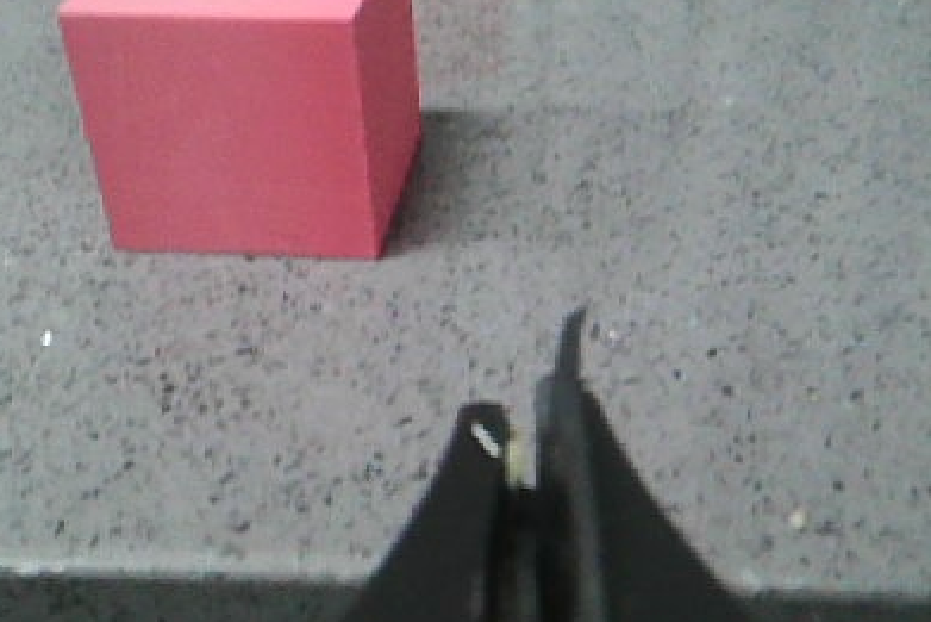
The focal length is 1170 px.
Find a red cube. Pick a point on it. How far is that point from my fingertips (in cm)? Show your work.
Where the fingertips would meet: pixel (539, 489), depth ≈ 11.7 cm
Red cube: pixel (239, 46), depth ≈ 23.9 cm
Ahead = object depth − fingertip depth = 23.9 − 11.7 = 12.2 cm
Right of the fingertips ≈ -5.8 cm
Down from the fingertips ≈ -5.7 cm
Total distance = √(ahead² + right² + down²) = √(12.2² + (-5.8)² + (-5.7)²) = 14.7 cm
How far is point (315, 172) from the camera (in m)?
0.253
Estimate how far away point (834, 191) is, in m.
0.285
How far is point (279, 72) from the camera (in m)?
0.242
